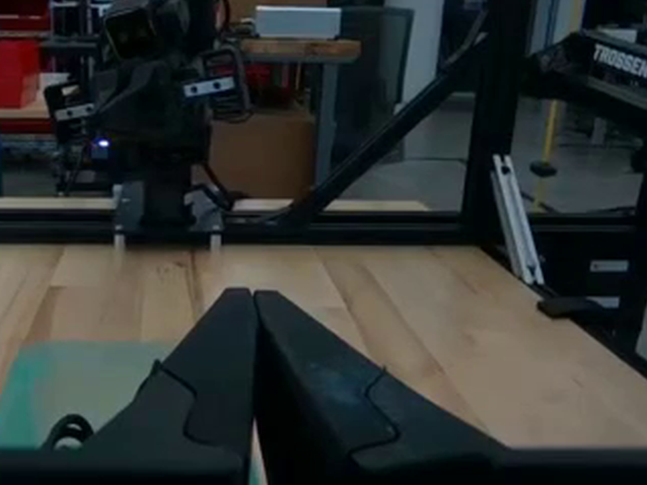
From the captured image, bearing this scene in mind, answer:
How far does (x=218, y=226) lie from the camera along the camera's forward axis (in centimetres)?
76.3

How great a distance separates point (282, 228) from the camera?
795 millimetres

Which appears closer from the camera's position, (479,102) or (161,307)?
(161,307)

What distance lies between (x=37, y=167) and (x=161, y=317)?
3.157 meters

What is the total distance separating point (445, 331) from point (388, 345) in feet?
0.210

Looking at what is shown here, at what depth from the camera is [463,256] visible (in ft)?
2.640

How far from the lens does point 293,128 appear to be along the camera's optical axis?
2880 millimetres

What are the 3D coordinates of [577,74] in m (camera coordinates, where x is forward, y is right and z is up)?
(0.820, 0.289, 0.197)

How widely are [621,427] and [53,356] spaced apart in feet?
1.366

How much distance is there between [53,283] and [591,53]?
668 mm

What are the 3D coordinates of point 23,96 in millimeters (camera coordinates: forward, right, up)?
(2026, -990, 484)

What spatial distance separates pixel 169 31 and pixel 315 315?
0.290 metres

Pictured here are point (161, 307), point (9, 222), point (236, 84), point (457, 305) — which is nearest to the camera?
point (236, 84)

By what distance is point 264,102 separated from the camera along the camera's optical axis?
117.34 inches

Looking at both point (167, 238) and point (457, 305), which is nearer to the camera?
point (457, 305)

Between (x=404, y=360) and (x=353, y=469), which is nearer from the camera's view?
(x=353, y=469)

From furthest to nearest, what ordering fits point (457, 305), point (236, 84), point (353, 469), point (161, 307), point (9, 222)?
point (9, 222) > point (457, 305) > point (161, 307) > point (236, 84) > point (353, 469)

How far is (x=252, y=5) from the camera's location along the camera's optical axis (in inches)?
104.36

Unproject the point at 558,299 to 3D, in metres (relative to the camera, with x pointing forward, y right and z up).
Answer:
(0.687, 0.222, -0.054)

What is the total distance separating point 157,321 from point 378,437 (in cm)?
53.9

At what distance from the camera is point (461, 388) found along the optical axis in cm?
52.5

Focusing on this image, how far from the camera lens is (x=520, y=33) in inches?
29.85

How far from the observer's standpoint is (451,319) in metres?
0.642
